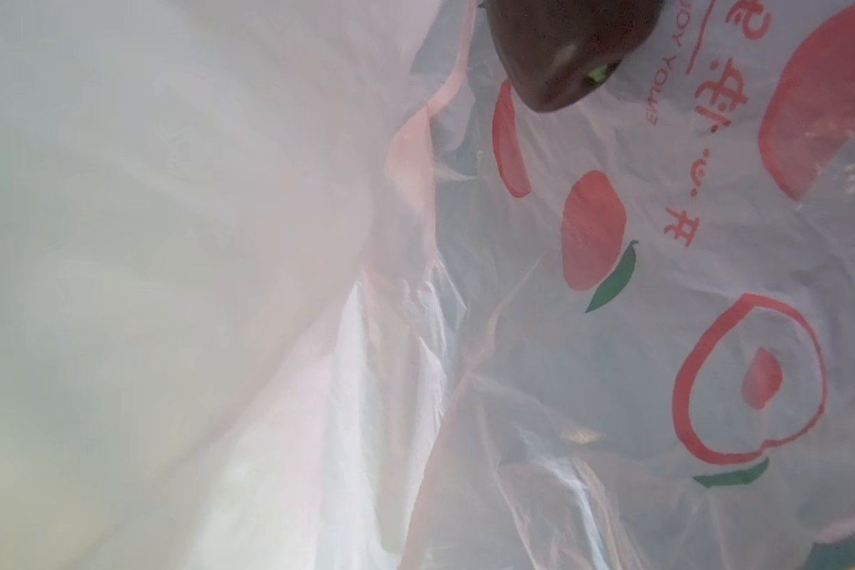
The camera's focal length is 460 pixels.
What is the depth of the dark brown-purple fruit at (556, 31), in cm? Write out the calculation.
Actual span ≈ 6.0 cm
Endpoints: (490, 31), (651, 31)
Apparent span = 651 − 490 = 161 px
Depth = focal length × actual span ÷ apparent span = 460 × 6.0 ÷ 161 = 17.1 cm
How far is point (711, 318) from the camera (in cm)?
18.8
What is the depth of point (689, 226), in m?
0.190
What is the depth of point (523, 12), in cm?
16.7
